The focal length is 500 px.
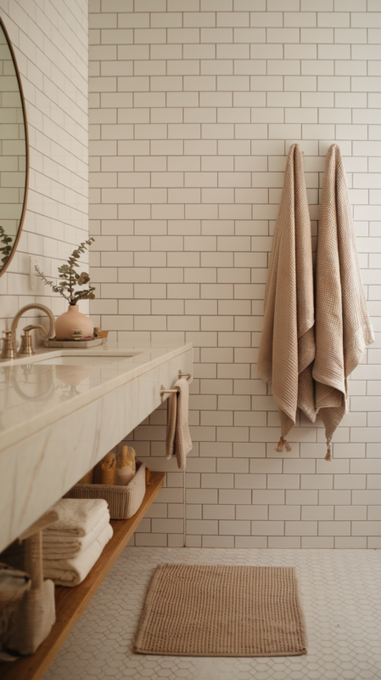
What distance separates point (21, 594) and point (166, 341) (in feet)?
5.30

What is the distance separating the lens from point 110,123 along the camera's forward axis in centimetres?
256

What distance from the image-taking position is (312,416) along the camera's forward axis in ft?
7.92

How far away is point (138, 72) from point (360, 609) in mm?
2695

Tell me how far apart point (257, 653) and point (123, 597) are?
25.6 inches

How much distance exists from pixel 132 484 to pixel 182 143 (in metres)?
1.70

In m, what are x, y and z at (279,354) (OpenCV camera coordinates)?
(0.42, 0.07, 2.34)

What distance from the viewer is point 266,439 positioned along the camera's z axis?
8.48 feet

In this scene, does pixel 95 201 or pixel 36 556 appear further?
pixel 95 201

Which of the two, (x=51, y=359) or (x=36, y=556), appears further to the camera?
(x=51, y=359)

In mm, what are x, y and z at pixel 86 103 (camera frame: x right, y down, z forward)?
(-530, -1200, 2531)

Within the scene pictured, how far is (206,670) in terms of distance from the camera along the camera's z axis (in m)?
1.70

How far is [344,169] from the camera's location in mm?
2523

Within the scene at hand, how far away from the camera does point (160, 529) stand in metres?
2.62

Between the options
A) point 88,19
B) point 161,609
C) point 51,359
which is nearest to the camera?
point 51,359

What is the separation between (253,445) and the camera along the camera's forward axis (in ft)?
8.50

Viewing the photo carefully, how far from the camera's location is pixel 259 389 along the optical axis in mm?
2580

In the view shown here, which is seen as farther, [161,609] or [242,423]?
[242,423]

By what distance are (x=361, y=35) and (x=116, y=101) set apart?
1.28m

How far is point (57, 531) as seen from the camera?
1.33 meters

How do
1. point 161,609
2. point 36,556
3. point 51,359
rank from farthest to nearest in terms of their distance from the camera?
point 161,609
point 51,359
point 36,556

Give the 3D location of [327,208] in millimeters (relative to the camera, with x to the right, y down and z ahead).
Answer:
(657, -630, 2396)

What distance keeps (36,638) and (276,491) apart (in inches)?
67.7
